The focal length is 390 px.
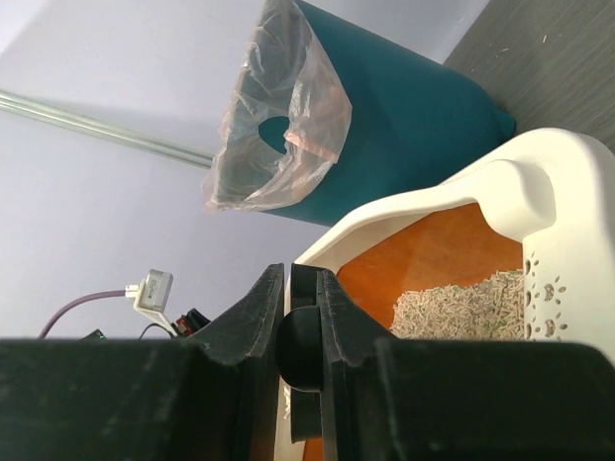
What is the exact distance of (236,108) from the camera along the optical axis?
31.0 cm

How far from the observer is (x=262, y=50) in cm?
30.7

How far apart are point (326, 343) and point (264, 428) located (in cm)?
2.2

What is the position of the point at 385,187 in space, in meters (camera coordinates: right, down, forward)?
(0.075, -0.041, 0.370)

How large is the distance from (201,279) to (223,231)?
12.7 centimetres

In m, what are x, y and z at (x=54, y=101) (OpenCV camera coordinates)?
(-0.564, -0.289, 0.857)

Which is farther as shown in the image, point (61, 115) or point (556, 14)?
point (61, 115)

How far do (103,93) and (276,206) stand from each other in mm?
677

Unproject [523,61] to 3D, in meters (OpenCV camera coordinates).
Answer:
(0.231, -0.181, 0.411)

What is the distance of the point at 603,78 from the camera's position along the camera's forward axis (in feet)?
1.00

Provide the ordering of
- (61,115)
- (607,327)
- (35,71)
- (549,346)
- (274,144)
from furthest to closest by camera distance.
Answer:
1. (61,115)
2. (35,71)
3. (274,144)
4. (607,327)
5. (549,346)

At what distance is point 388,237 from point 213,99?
58.6 centimetres

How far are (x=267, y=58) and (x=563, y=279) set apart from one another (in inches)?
10.08

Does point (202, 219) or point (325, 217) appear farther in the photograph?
point (202, 219)

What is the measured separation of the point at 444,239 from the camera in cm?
33.5

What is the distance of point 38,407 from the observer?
30 mm

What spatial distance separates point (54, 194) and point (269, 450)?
93.2 centimetres

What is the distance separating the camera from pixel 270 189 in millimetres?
342

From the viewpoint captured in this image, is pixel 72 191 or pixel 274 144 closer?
pixel 274 144

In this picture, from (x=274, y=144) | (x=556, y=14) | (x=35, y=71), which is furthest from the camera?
(x=35, y=71)

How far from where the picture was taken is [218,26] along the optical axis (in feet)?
2.16

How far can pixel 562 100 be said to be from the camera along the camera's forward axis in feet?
1.12

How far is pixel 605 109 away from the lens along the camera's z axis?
0.974 feet
